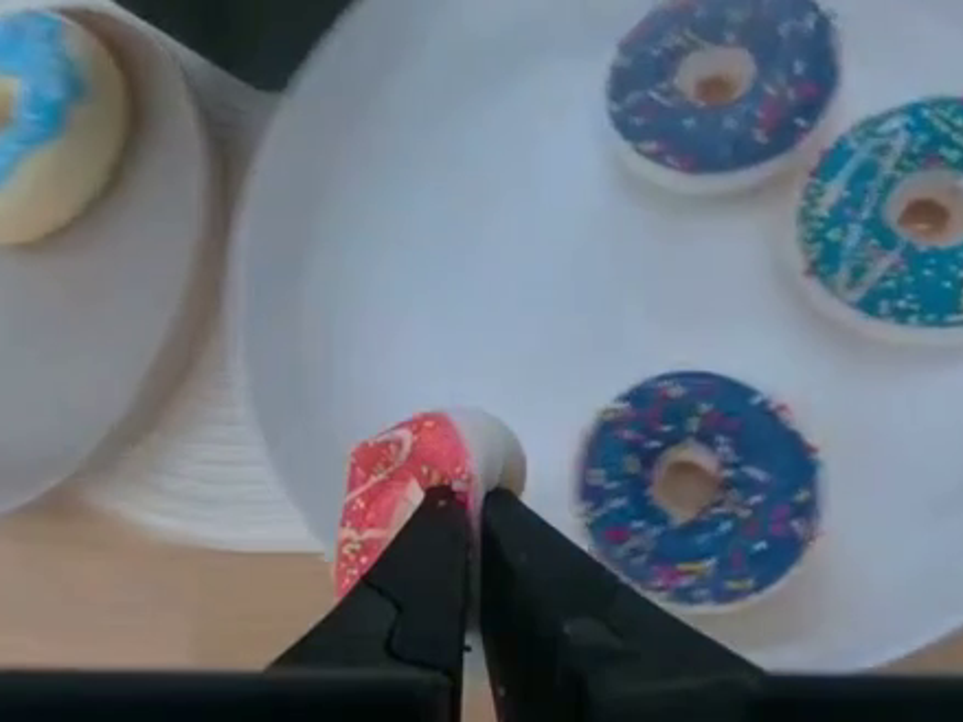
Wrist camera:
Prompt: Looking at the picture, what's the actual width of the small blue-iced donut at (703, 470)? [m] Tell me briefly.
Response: Looks like 0.043 m.

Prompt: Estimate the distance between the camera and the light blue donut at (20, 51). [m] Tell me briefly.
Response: Depth: 0.238 m.

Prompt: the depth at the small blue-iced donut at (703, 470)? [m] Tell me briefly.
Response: It's roughly 0.139 m from the lens.

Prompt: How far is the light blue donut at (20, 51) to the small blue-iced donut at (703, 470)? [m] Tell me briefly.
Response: 0.250 m

